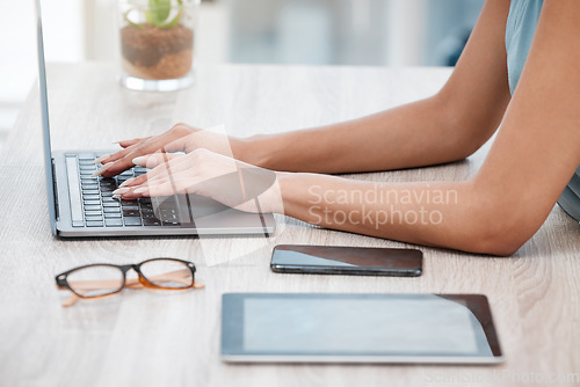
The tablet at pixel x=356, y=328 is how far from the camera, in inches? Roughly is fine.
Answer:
43 inches
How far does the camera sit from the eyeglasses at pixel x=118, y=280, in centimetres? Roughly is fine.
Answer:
114 centimetres
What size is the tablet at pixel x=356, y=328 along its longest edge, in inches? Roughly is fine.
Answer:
10 inches
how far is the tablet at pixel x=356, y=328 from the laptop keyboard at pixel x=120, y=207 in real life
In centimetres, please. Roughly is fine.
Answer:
32 centimetres
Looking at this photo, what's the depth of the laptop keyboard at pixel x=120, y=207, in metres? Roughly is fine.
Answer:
1.28 metres
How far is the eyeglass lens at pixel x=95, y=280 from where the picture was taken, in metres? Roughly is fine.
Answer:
1.14 metres
